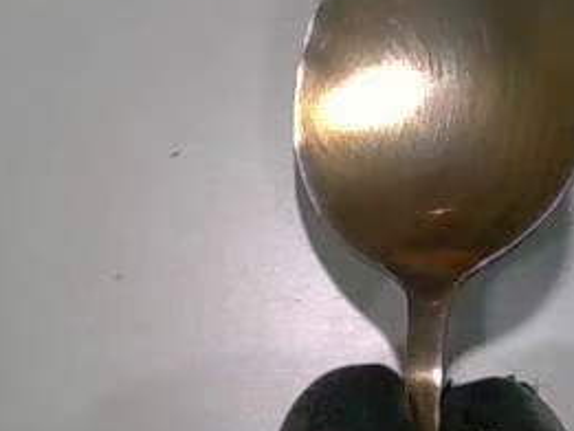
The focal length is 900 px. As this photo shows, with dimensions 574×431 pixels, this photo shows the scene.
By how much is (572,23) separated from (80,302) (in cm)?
7.0

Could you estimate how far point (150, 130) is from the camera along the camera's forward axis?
0.406 ft

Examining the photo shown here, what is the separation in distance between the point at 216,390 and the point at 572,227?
0.051m

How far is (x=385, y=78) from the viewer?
0.109 meters

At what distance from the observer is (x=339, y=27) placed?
111 millimetres

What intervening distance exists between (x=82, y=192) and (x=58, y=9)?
1.00 inches

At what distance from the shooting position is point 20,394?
0.116 meters

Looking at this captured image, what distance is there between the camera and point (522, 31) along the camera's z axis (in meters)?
0.106

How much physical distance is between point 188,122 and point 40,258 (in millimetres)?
27

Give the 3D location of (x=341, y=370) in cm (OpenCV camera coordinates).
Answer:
(0.6, 1.7, 9.6)

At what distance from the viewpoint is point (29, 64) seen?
0.127 meters

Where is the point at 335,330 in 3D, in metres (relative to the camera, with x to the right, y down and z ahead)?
(0.006, 0.015, 0.112)

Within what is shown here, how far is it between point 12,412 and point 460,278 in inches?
2.35

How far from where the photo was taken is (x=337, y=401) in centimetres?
8.6

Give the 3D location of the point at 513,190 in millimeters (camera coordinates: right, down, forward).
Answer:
(26, -3, 103)

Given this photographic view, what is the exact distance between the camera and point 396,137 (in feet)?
0.349

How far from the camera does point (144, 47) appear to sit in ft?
0.415
